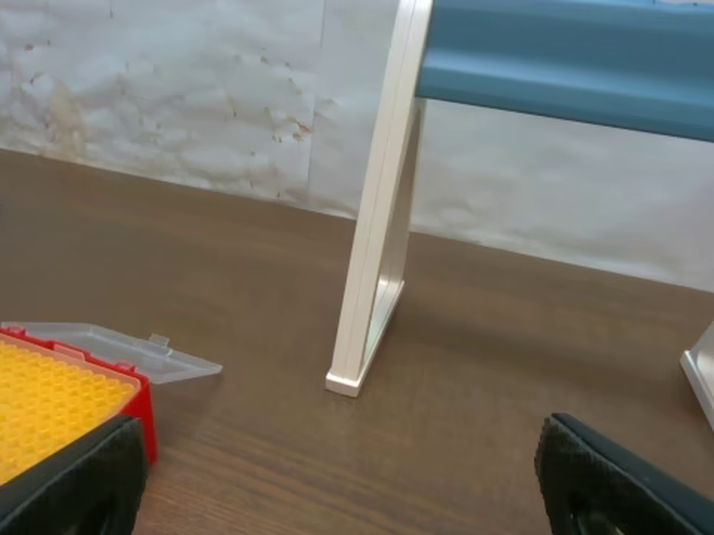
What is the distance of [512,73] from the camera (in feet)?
0.957

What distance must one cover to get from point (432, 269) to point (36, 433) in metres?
0.411

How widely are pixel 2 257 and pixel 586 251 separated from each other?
2.128ft

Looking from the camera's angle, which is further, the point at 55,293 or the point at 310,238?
the point at 310,238

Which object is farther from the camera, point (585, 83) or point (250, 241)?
point (250, 241)

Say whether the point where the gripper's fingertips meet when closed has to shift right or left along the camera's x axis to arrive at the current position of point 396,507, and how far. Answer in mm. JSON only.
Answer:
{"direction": "right", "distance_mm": 26}

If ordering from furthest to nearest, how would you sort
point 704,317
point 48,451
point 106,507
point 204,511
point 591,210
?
1. point 591,210
2. point 704,317
3. point 204,511
4. point 48,451
5. point 106,507

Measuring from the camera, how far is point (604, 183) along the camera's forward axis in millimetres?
569

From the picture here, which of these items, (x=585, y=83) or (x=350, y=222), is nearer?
(x=585, y=83)

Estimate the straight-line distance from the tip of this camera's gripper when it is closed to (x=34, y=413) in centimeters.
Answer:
22.2

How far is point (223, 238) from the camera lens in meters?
0.563

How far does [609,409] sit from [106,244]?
1.658 feet

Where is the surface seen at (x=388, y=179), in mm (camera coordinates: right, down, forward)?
(20, -57, 318)

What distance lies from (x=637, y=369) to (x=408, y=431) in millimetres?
232

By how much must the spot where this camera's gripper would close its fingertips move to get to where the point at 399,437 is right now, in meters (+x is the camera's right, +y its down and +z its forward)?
(0.032, 0.086, 0.237)

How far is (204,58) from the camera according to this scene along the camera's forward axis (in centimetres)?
61.8

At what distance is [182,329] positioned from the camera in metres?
0.409

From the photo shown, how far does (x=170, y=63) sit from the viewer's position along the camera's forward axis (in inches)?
24.83

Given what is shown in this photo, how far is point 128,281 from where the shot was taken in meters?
0.462

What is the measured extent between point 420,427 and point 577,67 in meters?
0.251

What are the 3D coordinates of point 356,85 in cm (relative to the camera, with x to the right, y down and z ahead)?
(-0.1, -21.9, 58.7)

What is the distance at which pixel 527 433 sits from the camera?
0.353m

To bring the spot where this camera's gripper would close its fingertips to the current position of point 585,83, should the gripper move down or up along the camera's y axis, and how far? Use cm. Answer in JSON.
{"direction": "up", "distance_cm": 13.7}

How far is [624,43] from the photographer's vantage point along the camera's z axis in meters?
0.276

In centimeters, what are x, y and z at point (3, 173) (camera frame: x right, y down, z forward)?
(-49.1, -13.1, 65.7)

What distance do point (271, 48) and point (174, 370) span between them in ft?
1.370

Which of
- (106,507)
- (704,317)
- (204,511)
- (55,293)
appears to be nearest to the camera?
(106,507)
